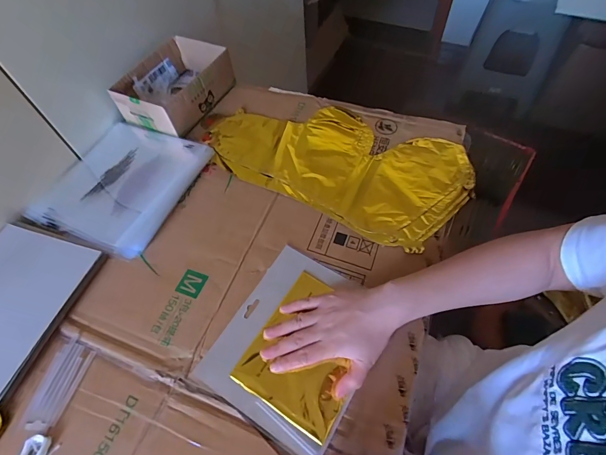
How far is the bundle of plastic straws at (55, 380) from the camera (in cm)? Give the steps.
Endpoints: (81, 344), (32, 431)
Real size ≈ 11.4 cm
Size in pixels = √((81 - 32)² + (431 - 344)²) = 100 px
Focal length ≈ 340 px
Distance = focal length × real size / size in pixels = 340 × 11.4 / 100 = 38.8 cm
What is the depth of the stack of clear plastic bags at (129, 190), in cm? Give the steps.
Endpoints: (23, 216), (212, 150)
Real size ≈ 31.5 cm
Size in pixels = √((212 - 23)² + (216 - 150)²) = 200 px
Distance = focal length × real size / size in pixels = 340 × 31.5 / 200 = 53.5 cm
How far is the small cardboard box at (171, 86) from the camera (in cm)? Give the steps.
Endpoints: (133, 124), (225, 47)
Real size ≈ 22.0 cm
Size in pixels = √((225 - 133)² + (124 - 47)²) = 120 px
Distance = focal length × real size / size in pixels = 340 × 22.0 / 120 = 62.3 cm
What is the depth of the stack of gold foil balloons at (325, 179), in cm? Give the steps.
Endpoints: (209, 128), (461, 207)
Real size ≈ 42.1 cm
Size in pixels = √((461 - 209)² + (207 - 128)²) = 264 px
Distance = focal length × real size / size in pixels = 340 × 42.1 / 264 = 54.2 cm
